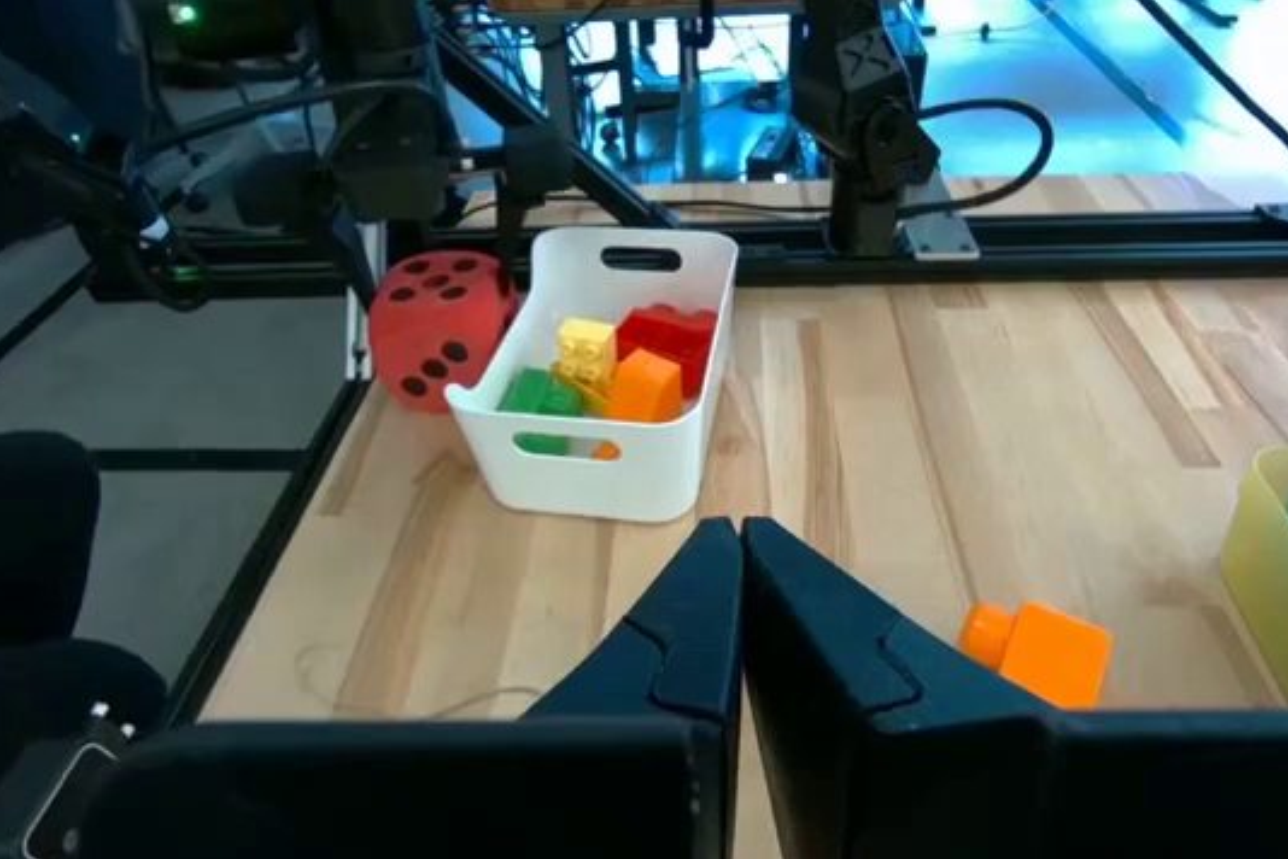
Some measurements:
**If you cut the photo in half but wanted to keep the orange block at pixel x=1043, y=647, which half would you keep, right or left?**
Right.

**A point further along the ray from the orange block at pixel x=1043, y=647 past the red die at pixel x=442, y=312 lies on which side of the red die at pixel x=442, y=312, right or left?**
Left.

